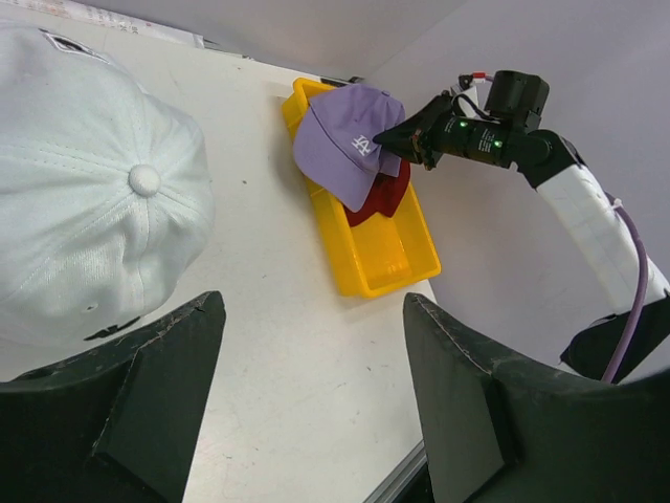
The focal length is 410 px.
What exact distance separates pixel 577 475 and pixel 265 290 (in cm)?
52.6

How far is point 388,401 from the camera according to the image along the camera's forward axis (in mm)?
669

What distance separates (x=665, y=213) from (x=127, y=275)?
771 millimetres

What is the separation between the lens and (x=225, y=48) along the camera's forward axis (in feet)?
2.250

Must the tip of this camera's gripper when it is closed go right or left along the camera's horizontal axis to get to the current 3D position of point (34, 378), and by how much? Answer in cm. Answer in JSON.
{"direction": "left", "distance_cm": 4.7}

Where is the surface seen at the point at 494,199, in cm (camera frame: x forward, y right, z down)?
(80.8, 33.1, -11.0)

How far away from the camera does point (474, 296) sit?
868 millimetres

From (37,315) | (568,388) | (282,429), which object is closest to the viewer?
(568,388)

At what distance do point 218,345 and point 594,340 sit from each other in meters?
0.483

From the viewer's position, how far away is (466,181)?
838 millimetres

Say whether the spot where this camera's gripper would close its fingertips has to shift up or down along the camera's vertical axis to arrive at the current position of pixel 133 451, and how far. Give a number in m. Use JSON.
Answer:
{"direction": "down", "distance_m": 0.023}

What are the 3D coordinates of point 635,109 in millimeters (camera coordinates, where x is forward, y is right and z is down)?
(645, 490, -232)

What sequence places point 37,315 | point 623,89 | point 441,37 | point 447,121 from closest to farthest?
point 37,315
point 447,121
point 623,89
point 441,37

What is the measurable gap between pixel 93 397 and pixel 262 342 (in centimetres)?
47.7

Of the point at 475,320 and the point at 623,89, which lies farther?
the point at 475,320

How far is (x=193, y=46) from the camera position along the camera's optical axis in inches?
24.46

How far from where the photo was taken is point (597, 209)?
469 mm

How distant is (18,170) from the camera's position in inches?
7.13

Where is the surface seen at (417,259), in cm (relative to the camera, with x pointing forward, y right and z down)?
(81.0, 17.7, 0.8)

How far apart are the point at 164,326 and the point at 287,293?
0.484 m

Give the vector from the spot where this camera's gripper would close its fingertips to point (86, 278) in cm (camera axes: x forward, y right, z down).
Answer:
(6.0, -11.8, -0.5)

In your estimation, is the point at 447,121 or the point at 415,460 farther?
the point at 415,460

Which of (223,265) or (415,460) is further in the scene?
(415,460)

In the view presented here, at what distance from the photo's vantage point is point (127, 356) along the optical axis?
86 mm

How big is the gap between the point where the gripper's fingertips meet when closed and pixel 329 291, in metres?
0.500

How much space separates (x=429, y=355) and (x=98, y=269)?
0.179 meters

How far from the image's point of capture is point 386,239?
800 mm
